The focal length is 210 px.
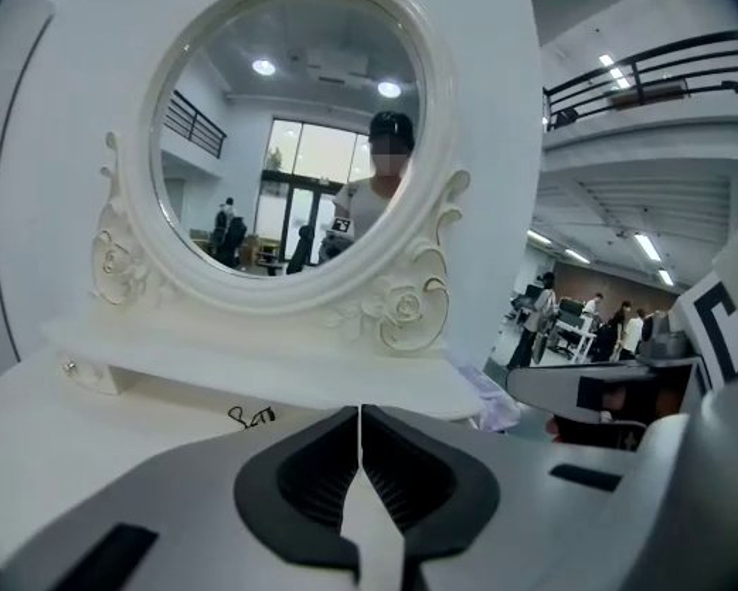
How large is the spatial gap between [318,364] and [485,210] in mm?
401

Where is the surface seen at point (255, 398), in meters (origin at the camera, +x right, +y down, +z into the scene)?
(-0.133, 0.122, 0.219)

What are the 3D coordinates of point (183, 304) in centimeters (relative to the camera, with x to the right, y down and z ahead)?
(-29.8, 1.2, 27.8)

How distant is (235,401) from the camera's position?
0.934 feet

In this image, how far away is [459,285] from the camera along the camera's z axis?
39.5 cm

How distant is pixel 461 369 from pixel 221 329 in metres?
0.44

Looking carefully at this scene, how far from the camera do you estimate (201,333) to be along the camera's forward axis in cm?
29.0

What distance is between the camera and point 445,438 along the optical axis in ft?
0.22

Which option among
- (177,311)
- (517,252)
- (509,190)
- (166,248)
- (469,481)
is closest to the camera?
(469,481)

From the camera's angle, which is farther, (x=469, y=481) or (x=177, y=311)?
(x=177, y=311)

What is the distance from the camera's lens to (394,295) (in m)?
0.32

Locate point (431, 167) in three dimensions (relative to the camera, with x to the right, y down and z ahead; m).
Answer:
(0.091, -0.183, 0.278)

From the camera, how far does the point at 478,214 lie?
36.6 centimetres

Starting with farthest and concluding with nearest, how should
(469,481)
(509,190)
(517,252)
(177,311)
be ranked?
(517,252)
(509,190)
(177,311)
(469,481)

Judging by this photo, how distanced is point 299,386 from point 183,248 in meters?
0.28

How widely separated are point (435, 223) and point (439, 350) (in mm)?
224

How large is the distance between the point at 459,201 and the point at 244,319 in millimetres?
414

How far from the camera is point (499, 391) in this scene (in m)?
0.33

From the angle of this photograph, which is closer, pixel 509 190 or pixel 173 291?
pixel 173 291

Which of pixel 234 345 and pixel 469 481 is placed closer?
pixel 469 481

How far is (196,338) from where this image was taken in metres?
0.28

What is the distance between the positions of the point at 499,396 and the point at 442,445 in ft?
1.13

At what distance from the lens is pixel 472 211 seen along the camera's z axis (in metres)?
0.36
